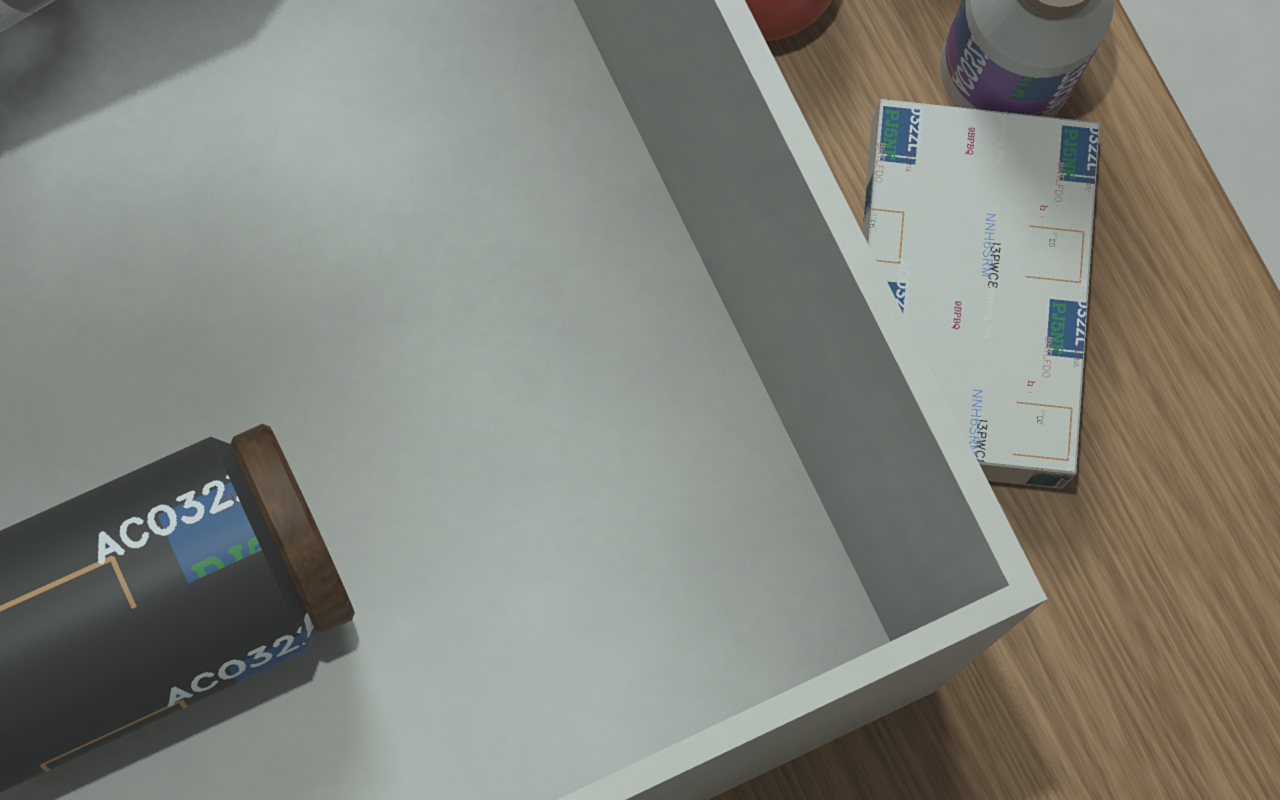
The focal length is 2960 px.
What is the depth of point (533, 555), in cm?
106.7
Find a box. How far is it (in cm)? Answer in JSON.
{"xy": [991, 270], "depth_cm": 107.1}
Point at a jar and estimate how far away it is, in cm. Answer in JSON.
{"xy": [155, 597], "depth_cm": 97.7}
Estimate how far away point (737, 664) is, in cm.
106.2
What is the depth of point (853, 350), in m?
0.914
